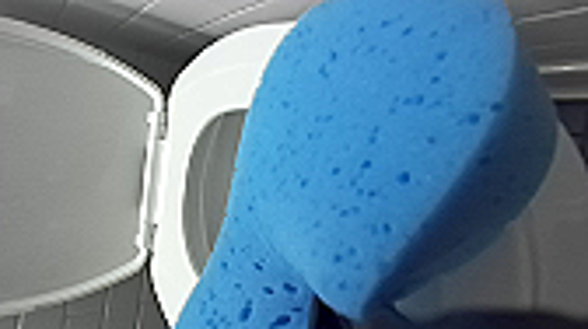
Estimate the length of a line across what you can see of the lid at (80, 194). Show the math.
Real size ≈ 33.8 cm
Opposite edges: (80, 47), (80, 292)
Size in pixels = 292 − 47 = 245 px
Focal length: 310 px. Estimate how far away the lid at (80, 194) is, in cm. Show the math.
Distance = focal length × real size ÷ size in pixels = 310 × 33.8 ÷ 245 = 42.8 cm
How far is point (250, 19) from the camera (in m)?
0.44
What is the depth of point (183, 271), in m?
0.41
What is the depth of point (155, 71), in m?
0.75
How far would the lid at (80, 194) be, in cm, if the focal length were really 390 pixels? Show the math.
Distance = focal length × real size ÷ size in pixels = 390 × 33.8 ÷ 245 = 53.8 cm
